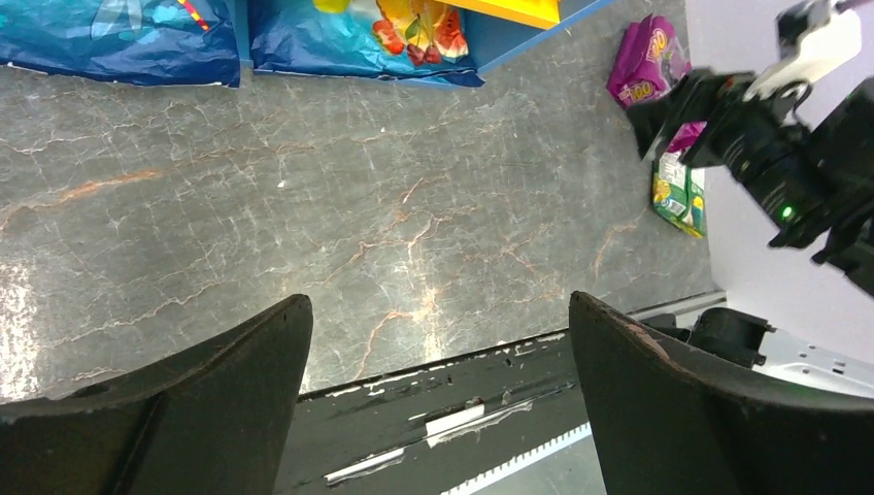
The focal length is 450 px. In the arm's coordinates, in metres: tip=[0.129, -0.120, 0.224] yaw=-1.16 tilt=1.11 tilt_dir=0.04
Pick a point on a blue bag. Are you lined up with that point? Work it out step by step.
Blue bag: at (362, 38)
Going straight down, the gripper lands at: (263, 301)
Gap right in the picture ≈ 0.053 m
Gap up in the picture ≈ 0.198 m
Picture right, in the arm's axes = (cos(yaw), sin(yaw)) = (cos(-1.16), sin(-1.16)) = (0.399, -0.917)
Picture up, in the arm's axes = (-sin(yaw), cos(yaw)) = (0.917, 0.399)
Move = gap right × picture right + gap up × picture up = 0.053 × (0.399, -0.917) + 0.198 × (0.917, 0.399) = (0.203, 0.030) m
Target = tip + move = (0.129, -0.120) + (0.203, 0.030) = (0.332, -0.090) m
Distance to move = √(0.203² + 0.030²) = 0.205 m
Lined up (within 0.02 m)? 0.205 ≥ 0.02, so no
